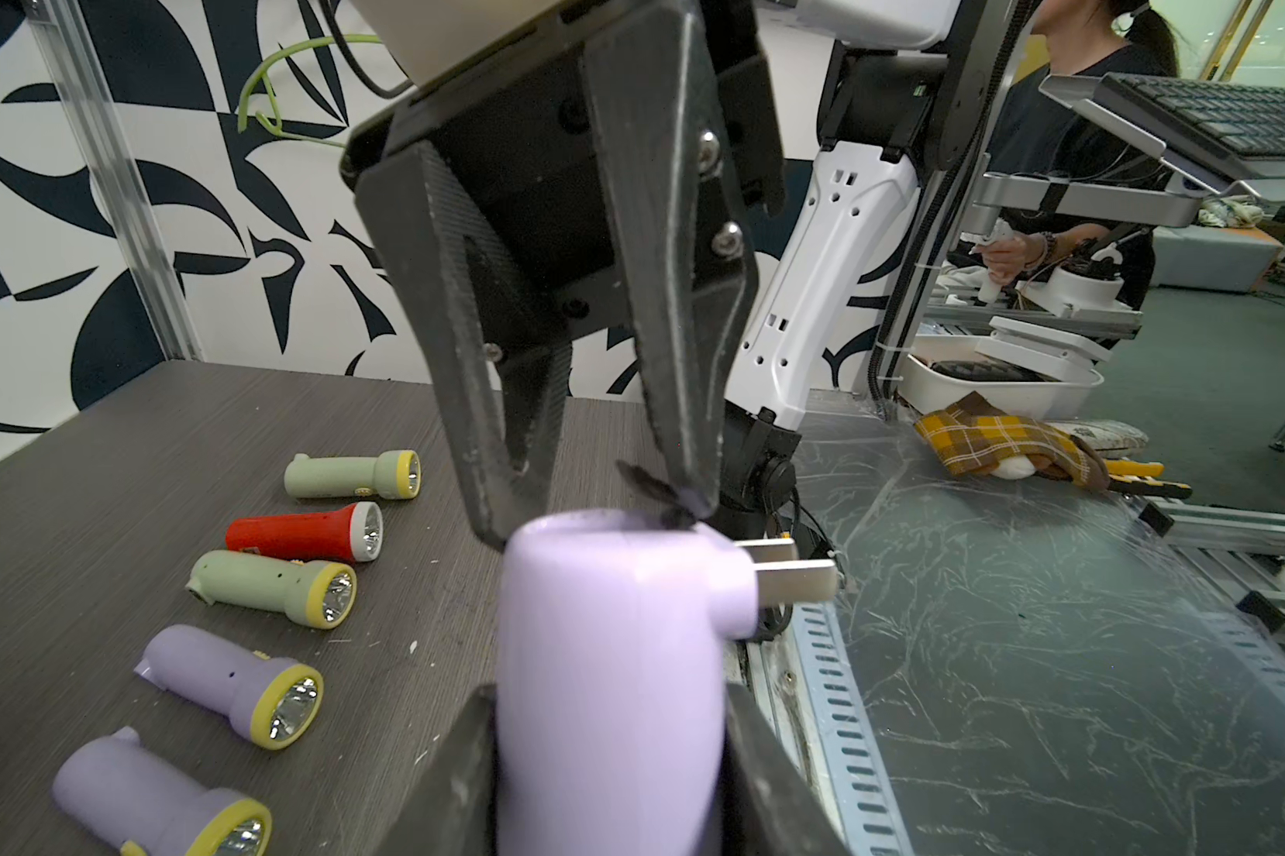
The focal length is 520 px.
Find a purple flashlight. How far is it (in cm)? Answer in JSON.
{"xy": [258, 689], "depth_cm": 32.3}
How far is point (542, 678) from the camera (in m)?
0.073
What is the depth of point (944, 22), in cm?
32.8
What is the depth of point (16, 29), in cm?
55.5
